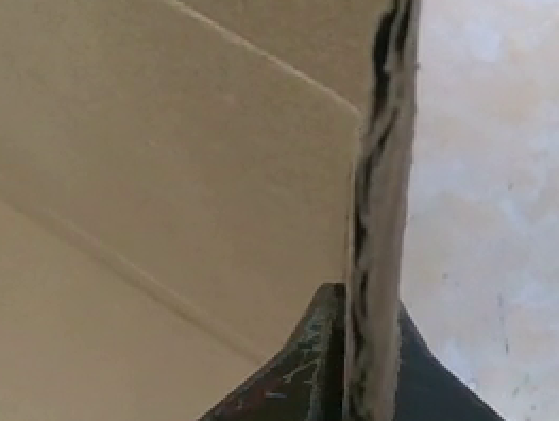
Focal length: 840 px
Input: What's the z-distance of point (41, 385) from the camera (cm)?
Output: 34.2 cm, roughly.
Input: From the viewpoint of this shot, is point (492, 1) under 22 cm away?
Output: no
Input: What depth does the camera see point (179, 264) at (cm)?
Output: Around 28.3 cm.
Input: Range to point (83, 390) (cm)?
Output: 34.0 cm, roughly.
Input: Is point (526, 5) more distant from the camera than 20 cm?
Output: yes
